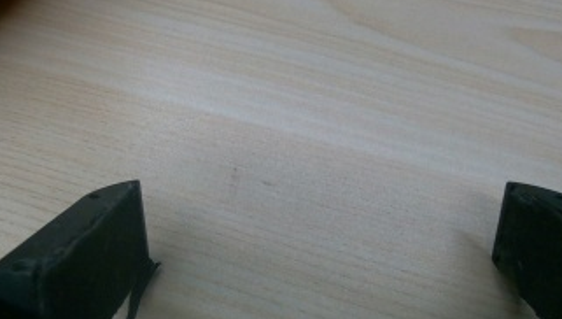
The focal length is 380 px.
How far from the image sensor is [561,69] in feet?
0.422

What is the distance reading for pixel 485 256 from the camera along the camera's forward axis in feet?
0.319

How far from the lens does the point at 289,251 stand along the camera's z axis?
3.87 inches

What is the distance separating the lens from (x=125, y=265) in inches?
2.95

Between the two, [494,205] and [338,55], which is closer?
[494,205]

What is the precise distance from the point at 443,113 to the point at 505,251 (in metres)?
0.048

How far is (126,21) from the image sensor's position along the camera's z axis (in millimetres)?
143

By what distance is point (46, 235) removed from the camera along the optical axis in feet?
0.204

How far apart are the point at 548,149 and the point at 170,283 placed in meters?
0.115

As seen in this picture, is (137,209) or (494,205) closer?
(137,209)

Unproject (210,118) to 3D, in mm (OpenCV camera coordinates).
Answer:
(-22, -13, 120)

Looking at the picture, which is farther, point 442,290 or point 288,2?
point 288,2

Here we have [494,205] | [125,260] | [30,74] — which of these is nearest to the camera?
[125,260]

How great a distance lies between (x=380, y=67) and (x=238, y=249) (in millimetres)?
78

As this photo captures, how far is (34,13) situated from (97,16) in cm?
2.5

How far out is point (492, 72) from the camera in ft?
0.421

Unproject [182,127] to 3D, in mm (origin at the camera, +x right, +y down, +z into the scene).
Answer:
(-30, -10, 119)

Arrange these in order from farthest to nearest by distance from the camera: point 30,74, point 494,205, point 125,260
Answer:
point 30,74, point 494,205, point 125,260

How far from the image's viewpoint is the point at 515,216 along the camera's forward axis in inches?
3.10

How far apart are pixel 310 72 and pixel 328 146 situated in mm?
30

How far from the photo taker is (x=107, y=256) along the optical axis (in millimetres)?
69

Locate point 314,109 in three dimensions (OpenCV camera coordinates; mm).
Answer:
(11, -16, 121)
